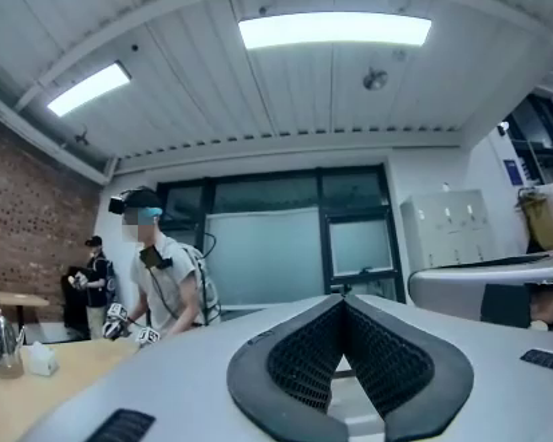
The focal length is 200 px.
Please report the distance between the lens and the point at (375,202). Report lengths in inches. 100.7 inches
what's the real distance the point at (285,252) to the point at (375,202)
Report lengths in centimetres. 140.5 centimetres
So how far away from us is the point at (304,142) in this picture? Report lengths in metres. 2.501 metres
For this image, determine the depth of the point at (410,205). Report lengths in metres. 1.748 metres
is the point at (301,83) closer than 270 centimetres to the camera Yes
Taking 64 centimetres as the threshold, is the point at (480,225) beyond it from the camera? Yes
